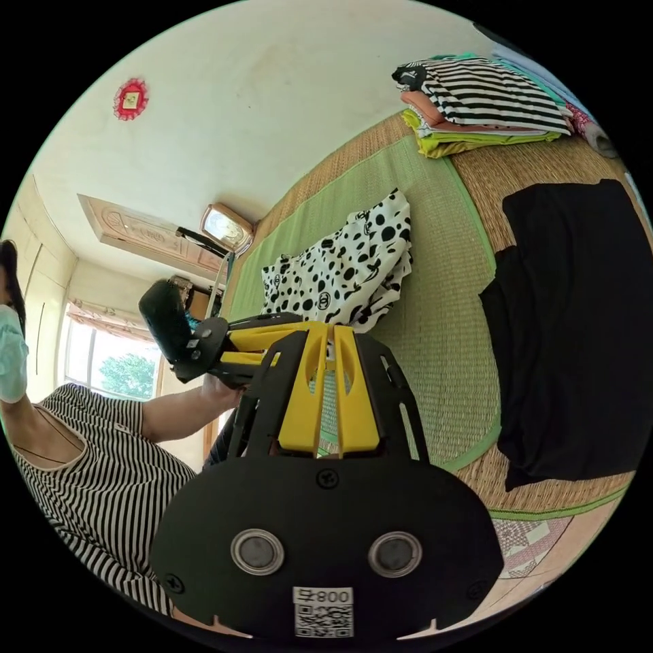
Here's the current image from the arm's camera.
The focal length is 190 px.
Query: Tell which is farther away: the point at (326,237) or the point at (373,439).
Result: point at (326,237)
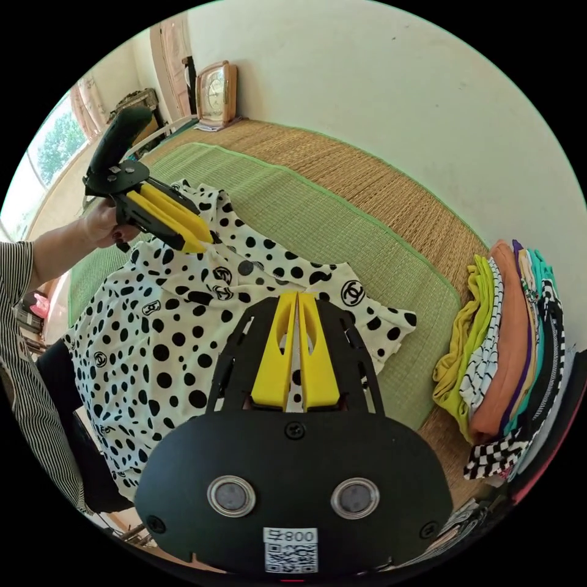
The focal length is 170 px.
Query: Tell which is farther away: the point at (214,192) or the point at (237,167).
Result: point at (237,167)
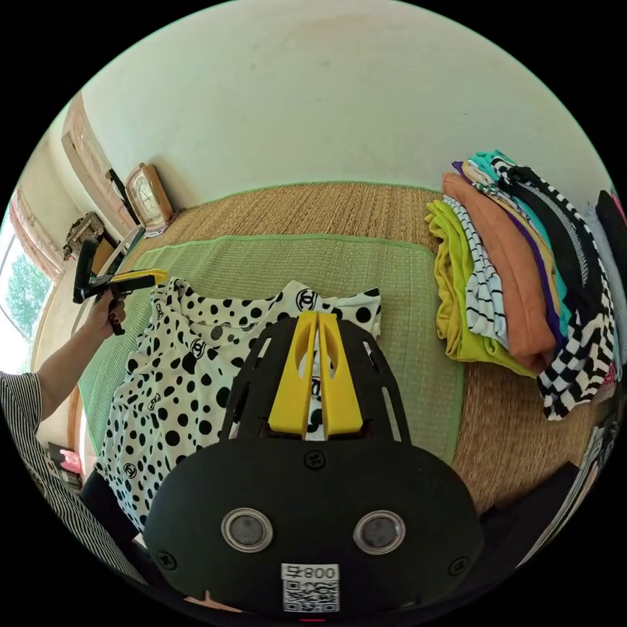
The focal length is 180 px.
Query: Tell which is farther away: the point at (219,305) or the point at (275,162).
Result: point at (275,162)
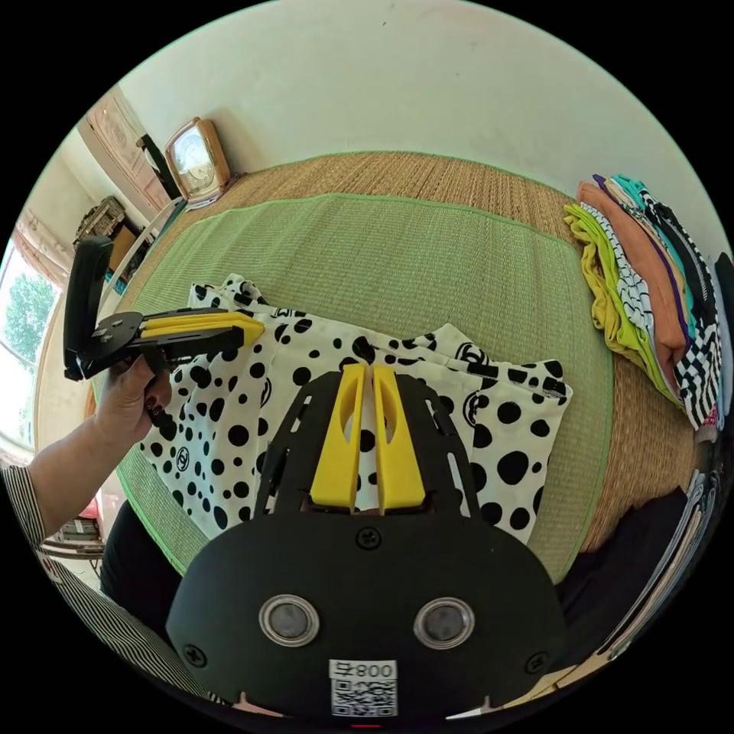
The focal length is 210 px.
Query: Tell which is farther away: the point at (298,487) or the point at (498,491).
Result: point at (498,491)
